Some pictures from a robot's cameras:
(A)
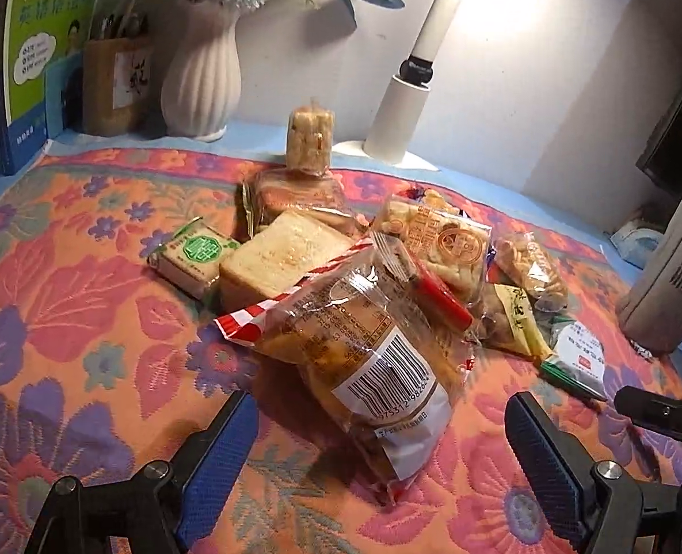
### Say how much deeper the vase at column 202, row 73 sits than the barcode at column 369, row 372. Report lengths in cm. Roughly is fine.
17 cm

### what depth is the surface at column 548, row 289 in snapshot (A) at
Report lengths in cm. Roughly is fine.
25 cm

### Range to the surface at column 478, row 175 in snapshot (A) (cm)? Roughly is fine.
50 cm

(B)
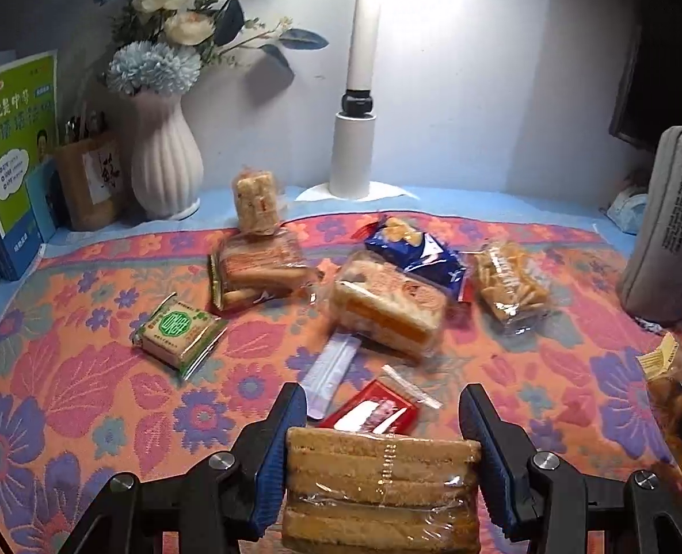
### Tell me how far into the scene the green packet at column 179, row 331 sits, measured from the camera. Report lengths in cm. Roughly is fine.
23 cm

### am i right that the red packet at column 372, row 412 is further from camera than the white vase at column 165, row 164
Nope

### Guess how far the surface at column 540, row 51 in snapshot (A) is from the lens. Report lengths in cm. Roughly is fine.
35 cm

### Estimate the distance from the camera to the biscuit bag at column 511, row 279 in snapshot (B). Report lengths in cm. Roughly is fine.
25 cm

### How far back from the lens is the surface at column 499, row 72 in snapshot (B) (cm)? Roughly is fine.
40 cm

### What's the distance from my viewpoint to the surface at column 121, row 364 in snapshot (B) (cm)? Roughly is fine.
22 cm

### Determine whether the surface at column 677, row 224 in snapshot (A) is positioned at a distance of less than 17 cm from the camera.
Nope

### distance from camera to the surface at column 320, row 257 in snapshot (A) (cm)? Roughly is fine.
20 cm

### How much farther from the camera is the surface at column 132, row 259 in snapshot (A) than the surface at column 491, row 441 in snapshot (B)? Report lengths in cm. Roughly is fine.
13 cm

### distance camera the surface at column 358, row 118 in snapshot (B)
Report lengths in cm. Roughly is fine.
37 cm

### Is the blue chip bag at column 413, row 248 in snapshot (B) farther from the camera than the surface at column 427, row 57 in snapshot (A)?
Nope

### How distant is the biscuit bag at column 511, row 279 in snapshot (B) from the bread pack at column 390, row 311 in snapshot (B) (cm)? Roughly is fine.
11 cm

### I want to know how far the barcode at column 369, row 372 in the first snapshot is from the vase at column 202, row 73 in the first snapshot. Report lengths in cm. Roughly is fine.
34 cm

